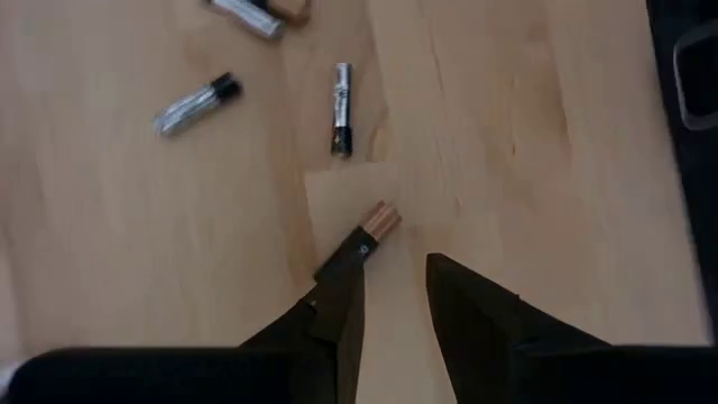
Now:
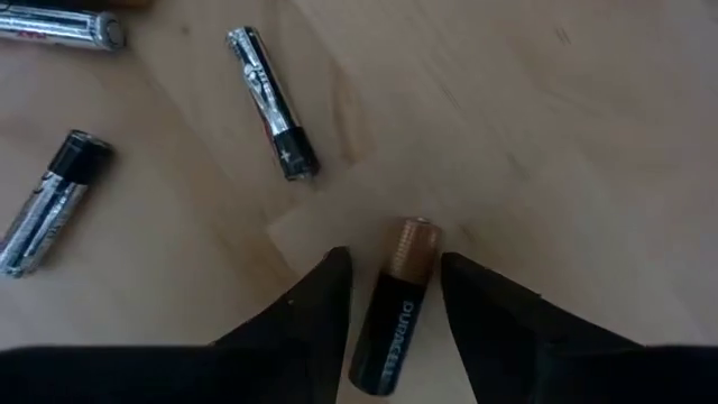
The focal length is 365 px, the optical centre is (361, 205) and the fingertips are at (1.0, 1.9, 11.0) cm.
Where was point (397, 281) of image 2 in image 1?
[365, 233]
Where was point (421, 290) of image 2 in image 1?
[375, 243]
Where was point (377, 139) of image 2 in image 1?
[388, 155]
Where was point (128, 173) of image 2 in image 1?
[245, 107]
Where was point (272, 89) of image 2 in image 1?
[346, 102]
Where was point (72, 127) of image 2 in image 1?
[229, 70]
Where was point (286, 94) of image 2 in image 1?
[352, 108]
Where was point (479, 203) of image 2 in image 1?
[429, 217]
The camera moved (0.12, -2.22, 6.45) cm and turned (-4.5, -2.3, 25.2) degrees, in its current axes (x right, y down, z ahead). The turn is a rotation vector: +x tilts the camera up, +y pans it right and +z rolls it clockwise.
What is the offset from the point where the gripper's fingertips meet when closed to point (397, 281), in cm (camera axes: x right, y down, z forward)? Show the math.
Match in image 1: (365, 233)
Lens distortion: small
Corrected for the turn = (365, 233) rotated by (4.5, 2.3, -25.2) degrees = (385, 198)
Shift in y = 198 - 281 = -83 px
Pixels from centre = 198 - 205 = -7 px
Depth = (focal length * move down - pixels from centre * move ahead) / shift = (365 * (-2.22) - (-7) * 6.45) / (-83) = (-810.3 - (-45.15)) / (-83) = -765.15 / (-83) = 9.2 cm
Right of the camera = (x - centre x) * depth / focal length = (397 - 361) * 9.2 / 365 = 0.9 cm
Down from the camera = (y - centre y) * depth / focal length = (281 - 205) * 9.2 / 365 = 1.9 cm
Offset = (right, down, depth) - fingertips = (0.9, 1.9, 9.2) - (1.0, 1.9, 11.0) = (-0.1, 0.0, -1.8) cm
Would the fingertips close on that exact spot? yes
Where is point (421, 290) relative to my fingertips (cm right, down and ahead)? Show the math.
Match in image 1: (375, 243)
Lens distortion: small
Corrected for the turn = (375, 243) rotated by (4.5, 2.3, -25.2) degrees = (398, 202)
Shift in y = 202 - 290 = -88 px
Pixels from centre = 202 - 205 = -3 px
Depth = (focal length * move down - pixels from centre * move ahead) / shift = (365 * (-2.22) - (-3) * 6.45) / (-88) = (-810.3 - (-19.35)) / (-88) = -790.95 / (-88) = 9.0 cm
Right of the camera = (x - centre x) * depth / focal length = (421 - 361) * 9.0 / 365 = 1.5 cm
Down from the camera = (y - centre y) * depth / focal length = (290 - 205) * 9.0 / 365 = 2.1 cm
Offset = (right, down, depth) - fingertips = (1.5, 2.1, 9.0) - (1.0, 1.9, 11.0) = (0.5, 0.2, -2.0) cm
Would the fingertips close on that exact spot? yes
